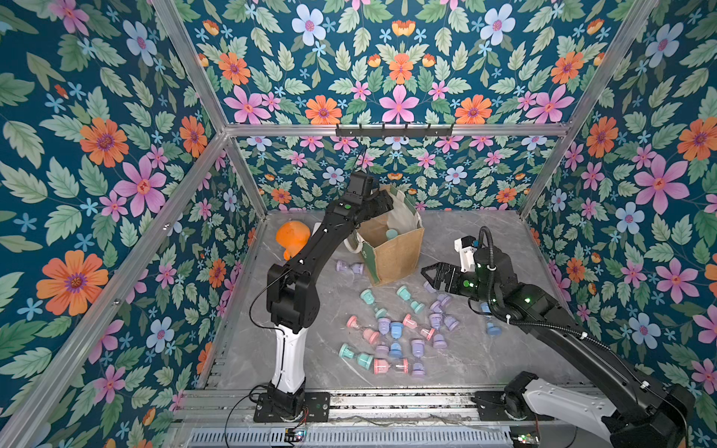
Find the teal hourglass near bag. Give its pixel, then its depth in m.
(380, 313), 0.891 m
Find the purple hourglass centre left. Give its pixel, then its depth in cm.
(383, 323), 87.0 cm
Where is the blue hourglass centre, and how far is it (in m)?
(396, 327), 0.877 m
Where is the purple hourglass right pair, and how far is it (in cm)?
(452, 323), 87.2 cm
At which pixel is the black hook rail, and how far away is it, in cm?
(406, 132), 93.4 cm
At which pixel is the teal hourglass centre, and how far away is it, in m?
(402, 291), 0.952 m
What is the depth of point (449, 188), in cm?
117.8
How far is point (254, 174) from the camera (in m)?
1.11
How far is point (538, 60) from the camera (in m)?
0.80
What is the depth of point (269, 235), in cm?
117.1
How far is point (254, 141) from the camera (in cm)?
99.7
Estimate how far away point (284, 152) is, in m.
1.03
